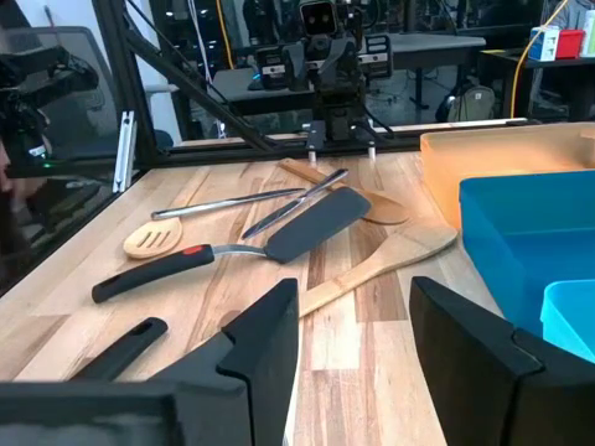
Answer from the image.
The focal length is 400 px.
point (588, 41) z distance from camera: 213.6 centimeters
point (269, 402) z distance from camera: 7.0 centimeters
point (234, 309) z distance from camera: 36.9 centimeters
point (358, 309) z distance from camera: 34.9 centimeters
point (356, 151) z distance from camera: 73.6 centimeters
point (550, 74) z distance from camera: 260.8 centimeters
